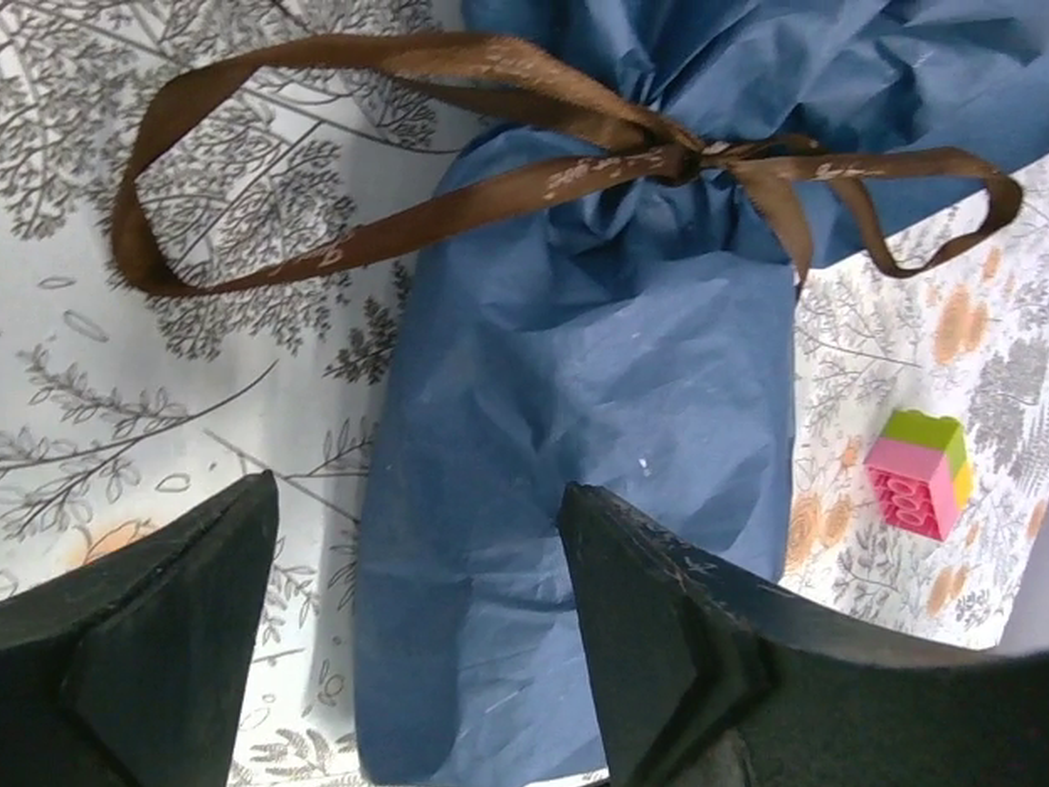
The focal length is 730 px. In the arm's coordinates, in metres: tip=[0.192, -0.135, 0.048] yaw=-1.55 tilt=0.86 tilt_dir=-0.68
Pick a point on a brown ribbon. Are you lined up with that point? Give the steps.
Brown ribbon: at (550, 96)
Going straight down, the gripper lands at: (388, 485)
Offset right in the image: about 0.026 m
Offset up in the image: about 0.079 m
Image right, in the arm's axes = (cos(yaw), sin(yaw)) = (cos(-1.55), sin(-1.55)) = (0.021, -1.000)
Image up, in the arm's axes = (-sin(yaw), cos(yaw)) = (1.000, 0.021)
Move = offset right * image right + offset up * image up = 0.026 * (0.021, -1.000) + 0.079 * (1.000, 0.021) = (0.080, -0.024) m
Target = tip + move = (0.192, -0.135) + (0.080, -0.024) = (0.272, -0.159) m
Length of the move = sqrt(0.080^2 + (-0.024)^2) = 0.084 m
Lined up (within 0.02 m)? 0.084 >= 0.02, so no
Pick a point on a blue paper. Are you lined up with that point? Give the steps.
Blue paper: at (594, 353)
Going straight down, the gripper lands at: (388, 485)
Offset right in the image: about 0.027 m
Offset up in the image: about 0.031 m
Image right, in the arm's axes = (cos(yaw), sin(yaw)) = (cos(-1.55), sin(-1.55)) = (0.021, -1.000)
Image up, in the arm's axes = (-sin(yaw), cos(yaw)) = (1.000, 0.021)
Move = offset right * image right + offset up * image up = 0.027 * (0.021, -1.000) + 0.031 * (1.000, 0.021) = (0.032, -0.026) m
Target = tip + move = (0.192, -0.135) + (0.032, -0.026) = (0.224, -0.161) m
Length of the move = sqrt(0.032^2 + (-0.026)^2) = 0.041 m
Lined up (within 0.02 m)? 0.041 >= 0.02, so no
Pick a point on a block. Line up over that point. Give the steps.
Block: at (911, 475)
Going straight down, the gripper lands at: (388, 485)
Offset right in the image: about 0.323 m
Offset up in the image: about -0.068 m
Image right, in the arm's axes = (cos(yaw), sin(yaw)) = (cos(-1.55), sin(-1.55)) = (0.021, -1.000)
Image up, in the arm's axes = (-sin(yaw), cos(yaw)) = (1.000, 0.021)
Move = offset right * image right + offset up * image up = 0.323 * (0.021, -1.000) + (-0.068) * (1.000, 0.021) = (-0.061, -0.324) m
Target = tip + move = (0.192, -0.135) + (-0.061, -0.324) = (0.131, -0.459) m
Length of the move = sqrt((-0.061)^2 + (-0.324)^2) = 0.330 m
Lined up before moving (within 0.02 m)? 0.330 >= 0.02, so no
